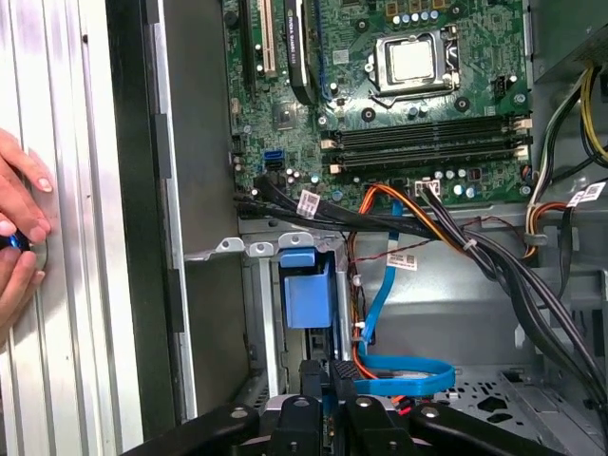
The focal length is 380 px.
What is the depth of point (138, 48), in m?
0.180
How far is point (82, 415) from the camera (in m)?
0.396
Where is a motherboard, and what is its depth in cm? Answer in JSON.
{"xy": [355, 94], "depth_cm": 32.0}
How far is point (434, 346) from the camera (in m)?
0.334
